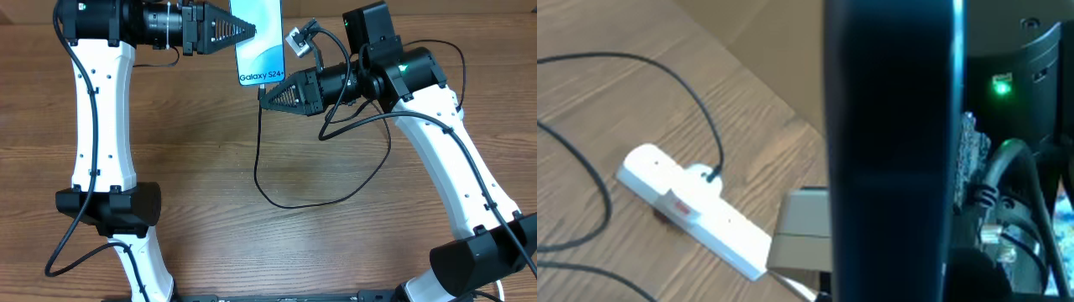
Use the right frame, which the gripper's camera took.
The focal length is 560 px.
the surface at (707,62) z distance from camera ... 0.942 meters
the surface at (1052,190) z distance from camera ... 0.249 meters
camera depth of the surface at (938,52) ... 0.043 meters
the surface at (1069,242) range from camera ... 1.005 meters
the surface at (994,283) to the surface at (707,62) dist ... 0.813 meters
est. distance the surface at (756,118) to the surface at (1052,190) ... 0.714 meters
